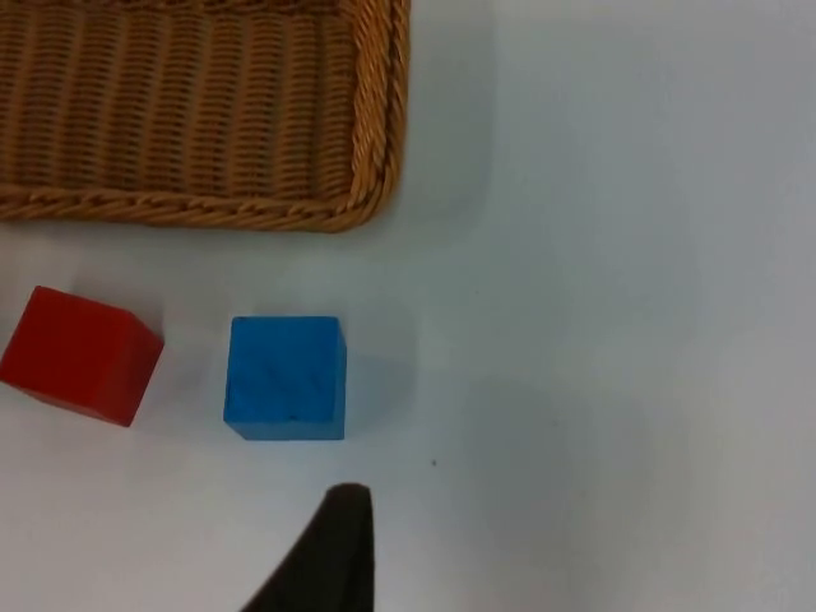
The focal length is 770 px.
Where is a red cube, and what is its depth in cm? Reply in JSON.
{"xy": [79, 353], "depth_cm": 35.6}
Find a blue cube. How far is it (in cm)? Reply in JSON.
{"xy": [286, 378], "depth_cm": 34.7}
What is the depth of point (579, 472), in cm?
38.0
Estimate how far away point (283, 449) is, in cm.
38.7
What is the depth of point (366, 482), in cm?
38.1
